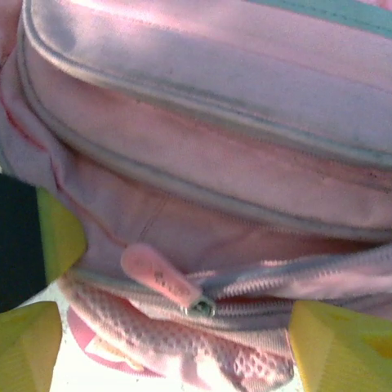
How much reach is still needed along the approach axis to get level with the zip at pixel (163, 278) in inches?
0.9
